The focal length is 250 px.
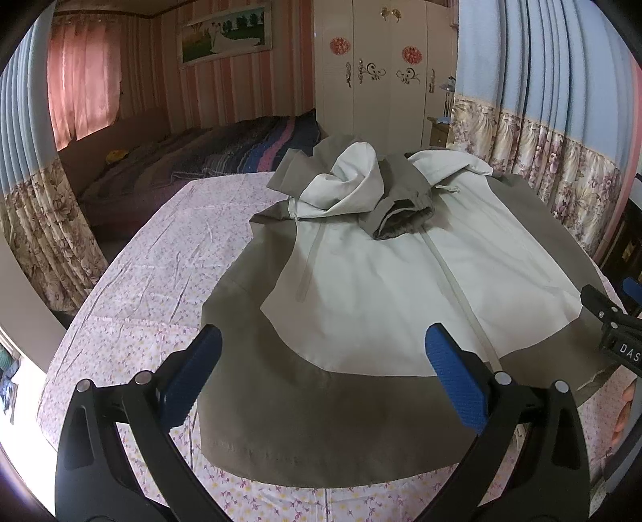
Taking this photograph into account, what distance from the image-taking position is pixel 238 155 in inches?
55.25

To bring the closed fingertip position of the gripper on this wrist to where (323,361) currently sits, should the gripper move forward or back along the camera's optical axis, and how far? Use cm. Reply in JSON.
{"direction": "forward", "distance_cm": 3.7}

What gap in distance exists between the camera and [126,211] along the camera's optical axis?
55.72 inches

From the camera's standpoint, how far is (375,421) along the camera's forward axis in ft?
0.452

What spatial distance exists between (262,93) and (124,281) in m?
3.162

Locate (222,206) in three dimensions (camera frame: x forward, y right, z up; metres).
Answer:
(0.473, -0.202, 0.105)

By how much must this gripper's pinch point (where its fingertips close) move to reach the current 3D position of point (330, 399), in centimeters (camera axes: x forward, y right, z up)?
(1.1, 0.6, -5.7)

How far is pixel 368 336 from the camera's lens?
0.219 metres

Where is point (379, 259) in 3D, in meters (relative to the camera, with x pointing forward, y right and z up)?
(0.304, 0.072, -0.003)

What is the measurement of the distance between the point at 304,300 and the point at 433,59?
2927mm

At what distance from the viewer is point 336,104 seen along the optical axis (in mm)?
2243

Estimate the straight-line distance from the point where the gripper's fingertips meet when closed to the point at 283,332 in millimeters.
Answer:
61

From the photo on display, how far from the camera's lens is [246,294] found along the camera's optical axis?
186mm

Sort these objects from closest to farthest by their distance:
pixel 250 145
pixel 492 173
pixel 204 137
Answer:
pixel 492 173 → pixel 250 145 → pixel 204 137

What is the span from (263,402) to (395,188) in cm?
33.0

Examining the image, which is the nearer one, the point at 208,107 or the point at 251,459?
the point at 251,459

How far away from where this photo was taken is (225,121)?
281.7 centimetres

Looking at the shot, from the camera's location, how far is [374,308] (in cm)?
24.7

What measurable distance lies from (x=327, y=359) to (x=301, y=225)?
259 mm

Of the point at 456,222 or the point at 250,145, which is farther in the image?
the point at 250,145

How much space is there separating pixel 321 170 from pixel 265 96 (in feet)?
10.096

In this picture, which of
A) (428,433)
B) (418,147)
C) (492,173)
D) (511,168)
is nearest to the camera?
(428,433)

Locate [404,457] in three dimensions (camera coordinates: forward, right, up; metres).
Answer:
(0.119, 0.056, -0.135)

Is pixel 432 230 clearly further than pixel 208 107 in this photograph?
No

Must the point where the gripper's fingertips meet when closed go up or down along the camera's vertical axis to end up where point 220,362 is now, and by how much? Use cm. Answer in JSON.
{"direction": "down", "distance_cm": 3.1}

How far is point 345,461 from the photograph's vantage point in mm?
115

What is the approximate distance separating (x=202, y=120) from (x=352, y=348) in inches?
143.15
